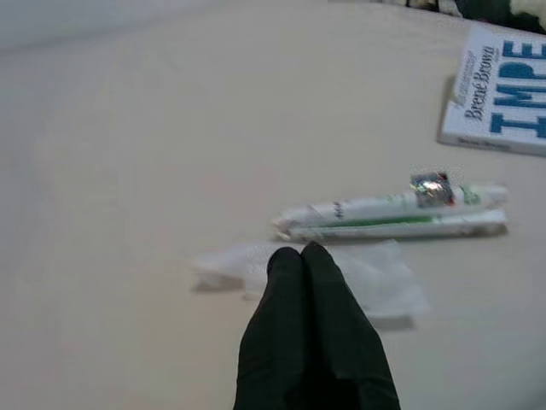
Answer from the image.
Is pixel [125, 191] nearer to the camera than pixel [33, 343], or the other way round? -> pixel [33, 343]
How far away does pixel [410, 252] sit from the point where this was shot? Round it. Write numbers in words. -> twenty-one centimetres
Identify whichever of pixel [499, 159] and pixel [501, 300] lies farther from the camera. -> pixel [499, 159]
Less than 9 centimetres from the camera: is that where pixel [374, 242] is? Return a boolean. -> false
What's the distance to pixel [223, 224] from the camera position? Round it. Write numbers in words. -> twenty-four centimetres
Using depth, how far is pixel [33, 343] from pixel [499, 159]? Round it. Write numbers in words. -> thirty-three centimetres
